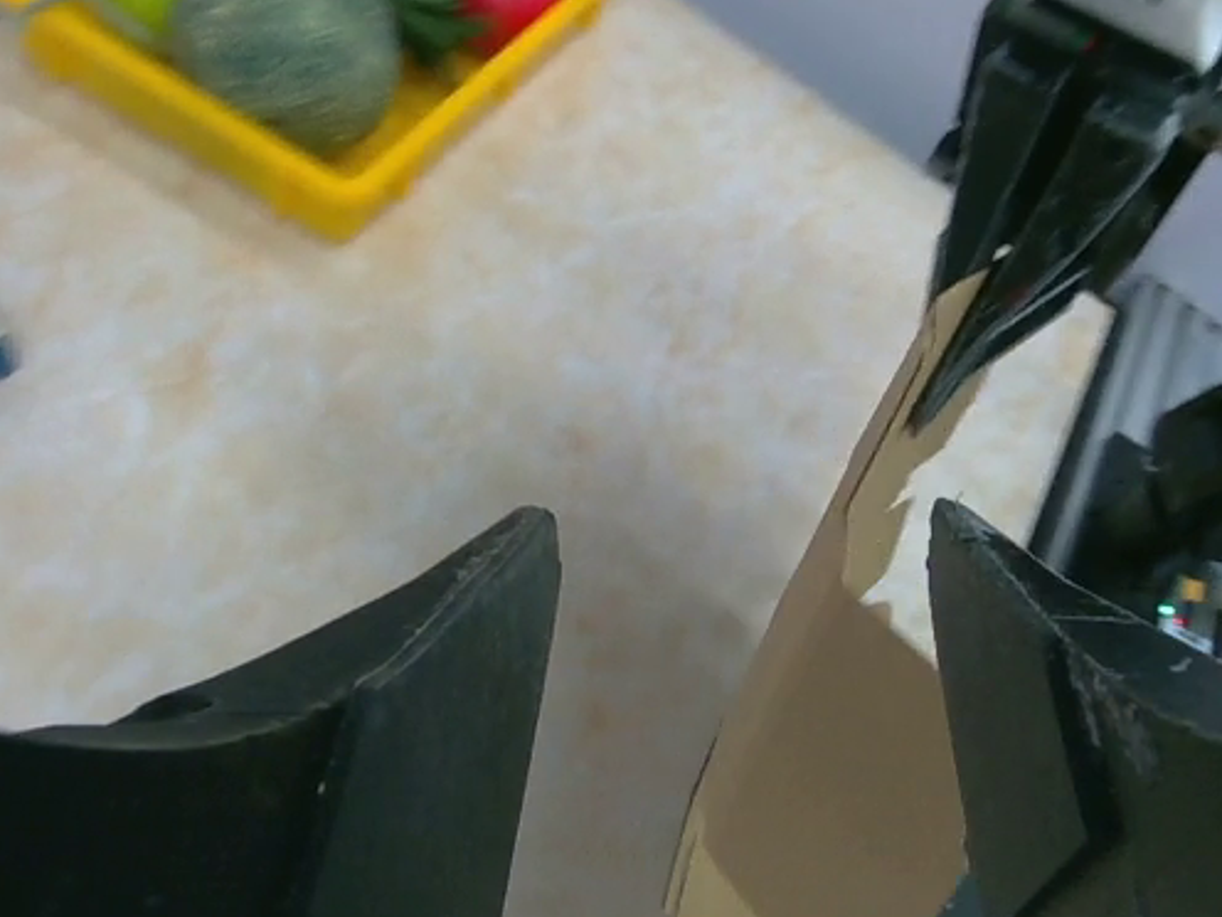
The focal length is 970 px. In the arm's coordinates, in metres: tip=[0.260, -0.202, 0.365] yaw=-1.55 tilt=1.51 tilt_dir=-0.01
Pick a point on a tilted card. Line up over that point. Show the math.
Tilted card: pixel (851, 760)
Spot straight below the gripper: (455, 895)
Offset right in the picture ≈ 0.053 m
Offset up in the picture ≈ -0.011 m (as if seen from straight overhead; perspective puts the point's pixel above the landing spot)
Picture right, in the arm's axes = (cos(yaw), sin(yaw)) = (cos(-1.55), sin(-1.55)) = (0.021, -1.000)
Picture up, in the arm's axes = (-sin(yaw), cos(yaw)) = (1.000, 0.021)
Move = offset right × picture right + offset up × picture up = 0.053 × (0.021, -1.000) + (-0.011) × (1.000, 0.021) = (-0.010, -0.053) m
New position = tip + move = (0.260, -0.202) + (-0.010, -0.053) = (0.250, -0.255) m
Length of the move = √((-0.010)² + (-0.053)²) = 0.054 m
Already lined up (within 0.02 m)? 0.054 ≥ 0.02, so no
